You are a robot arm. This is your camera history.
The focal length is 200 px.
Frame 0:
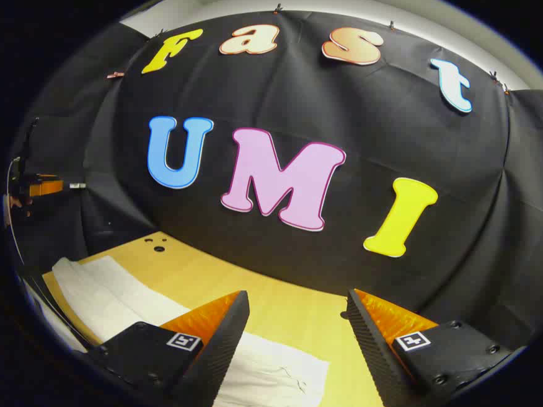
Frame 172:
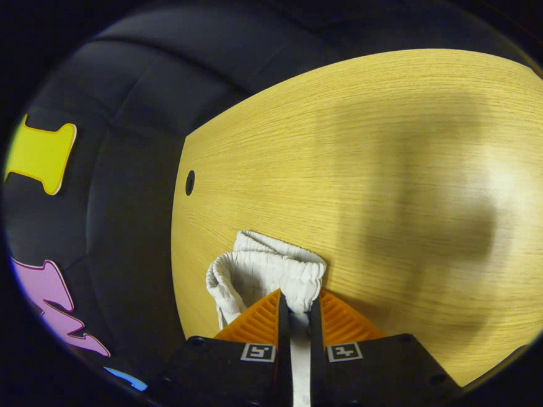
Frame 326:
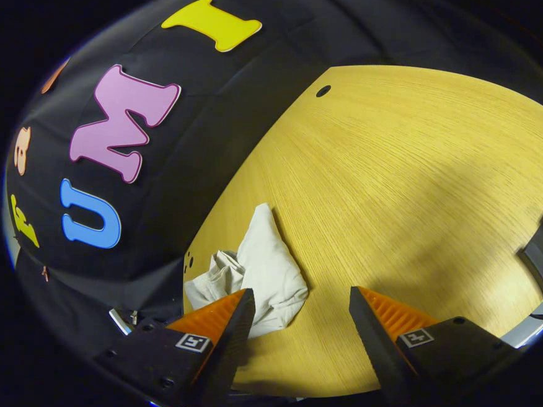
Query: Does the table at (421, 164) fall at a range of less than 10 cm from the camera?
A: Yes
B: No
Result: B
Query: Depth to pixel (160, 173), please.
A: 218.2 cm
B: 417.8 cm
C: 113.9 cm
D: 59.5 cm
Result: D
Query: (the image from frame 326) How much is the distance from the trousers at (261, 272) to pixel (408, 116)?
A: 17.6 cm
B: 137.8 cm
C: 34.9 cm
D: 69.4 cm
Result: C
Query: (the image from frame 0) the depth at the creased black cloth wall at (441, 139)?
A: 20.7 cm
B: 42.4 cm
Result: B
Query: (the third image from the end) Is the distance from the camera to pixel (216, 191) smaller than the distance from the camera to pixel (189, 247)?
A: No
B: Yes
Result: B
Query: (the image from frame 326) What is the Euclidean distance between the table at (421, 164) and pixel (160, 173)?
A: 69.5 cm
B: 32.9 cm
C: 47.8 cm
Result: A
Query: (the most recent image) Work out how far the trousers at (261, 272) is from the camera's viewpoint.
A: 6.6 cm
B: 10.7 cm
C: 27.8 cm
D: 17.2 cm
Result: C
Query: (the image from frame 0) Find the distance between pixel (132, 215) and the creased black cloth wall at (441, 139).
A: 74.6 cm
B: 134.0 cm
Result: B
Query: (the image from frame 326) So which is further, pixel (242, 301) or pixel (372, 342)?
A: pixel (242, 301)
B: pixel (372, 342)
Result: A
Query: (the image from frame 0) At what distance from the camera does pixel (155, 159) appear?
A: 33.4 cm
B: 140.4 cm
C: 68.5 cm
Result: C
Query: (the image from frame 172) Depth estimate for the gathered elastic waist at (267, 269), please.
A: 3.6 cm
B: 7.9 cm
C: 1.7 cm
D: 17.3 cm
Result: D
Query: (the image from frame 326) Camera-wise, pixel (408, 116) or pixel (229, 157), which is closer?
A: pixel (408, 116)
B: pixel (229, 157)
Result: A
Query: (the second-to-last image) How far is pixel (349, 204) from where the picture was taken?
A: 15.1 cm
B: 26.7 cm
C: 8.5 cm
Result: A
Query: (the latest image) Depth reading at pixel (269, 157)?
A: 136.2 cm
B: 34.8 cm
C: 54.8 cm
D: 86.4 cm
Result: C
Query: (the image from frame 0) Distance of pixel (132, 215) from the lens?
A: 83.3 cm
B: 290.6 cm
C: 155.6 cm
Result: A
